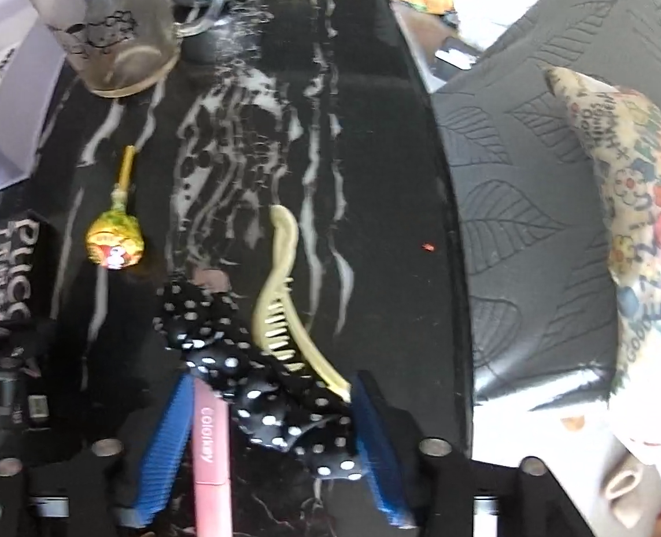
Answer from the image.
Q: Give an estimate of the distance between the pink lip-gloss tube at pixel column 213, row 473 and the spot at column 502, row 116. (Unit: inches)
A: distance from the pink lip-gloss tube at pixel column 213, row 473 to the spot at column 502, row 116 is roughly 15.7 inches
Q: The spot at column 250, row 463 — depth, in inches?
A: The picture puts the spot at column 250, row 463 at a depth of 5.4 inches.
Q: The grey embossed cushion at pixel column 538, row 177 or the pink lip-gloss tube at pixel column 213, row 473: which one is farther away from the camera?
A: As for the grey embossed cushion at pixel column 538, row 177 and the pink lip-gloss tube at pixel column 213, row 473, the farther away is the grey embossed cushion.
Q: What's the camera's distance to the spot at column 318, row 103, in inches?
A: The distance from the camera to the spot at column 318, row 103 is 8.0 inches.
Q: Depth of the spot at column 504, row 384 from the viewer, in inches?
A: From the look of it, the spot at column 504, row 384 is 11.3 inches from the camera.
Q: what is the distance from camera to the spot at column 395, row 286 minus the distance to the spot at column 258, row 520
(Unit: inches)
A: Along the optical axis, the spot at column 395, row 286 is offset behind the spot at column 258, row 520 by 1.7 inches.
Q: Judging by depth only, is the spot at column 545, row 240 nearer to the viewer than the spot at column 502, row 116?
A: Yes.
